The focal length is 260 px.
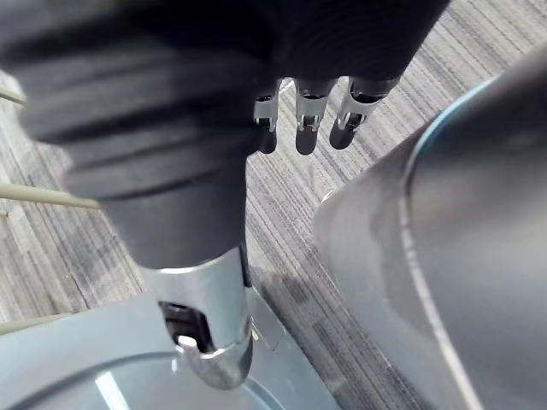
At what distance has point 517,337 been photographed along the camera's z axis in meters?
0.06

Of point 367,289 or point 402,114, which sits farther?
point 402,114

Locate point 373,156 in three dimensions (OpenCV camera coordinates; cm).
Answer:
(21.2, -11.4, 50.8)

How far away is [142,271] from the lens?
0.06 m

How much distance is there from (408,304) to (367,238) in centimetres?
2.7

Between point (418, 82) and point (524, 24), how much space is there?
0.21m

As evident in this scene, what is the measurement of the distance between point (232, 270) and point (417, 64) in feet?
2.00

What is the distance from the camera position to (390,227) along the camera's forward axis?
3.30 inches

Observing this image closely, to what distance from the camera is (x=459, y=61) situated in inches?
18.78

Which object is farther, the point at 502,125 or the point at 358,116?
the point at 358,116

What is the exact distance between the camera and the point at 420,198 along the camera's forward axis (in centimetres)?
7.5

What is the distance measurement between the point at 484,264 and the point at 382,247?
29 mm

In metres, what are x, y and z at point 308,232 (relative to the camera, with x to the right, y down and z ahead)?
(0.088, 0.038, 0.533)

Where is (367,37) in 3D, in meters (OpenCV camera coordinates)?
(0.027, -0.047, 0.067)

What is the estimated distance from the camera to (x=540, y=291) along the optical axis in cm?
5.4

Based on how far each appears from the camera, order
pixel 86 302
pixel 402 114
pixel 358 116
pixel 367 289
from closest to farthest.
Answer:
pixel 367 289 → pixel 358 116 → pixel 402 114 → pixel 86 302

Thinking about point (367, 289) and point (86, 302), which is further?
point (86, 302)

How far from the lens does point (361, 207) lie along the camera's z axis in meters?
0.11

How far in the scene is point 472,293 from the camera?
6.3 cm

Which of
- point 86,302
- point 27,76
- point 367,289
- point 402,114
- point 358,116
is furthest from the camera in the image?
point 86,302

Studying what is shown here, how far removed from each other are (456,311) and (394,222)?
0.03 metres

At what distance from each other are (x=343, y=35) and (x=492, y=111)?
42 mm

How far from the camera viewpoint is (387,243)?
85mm
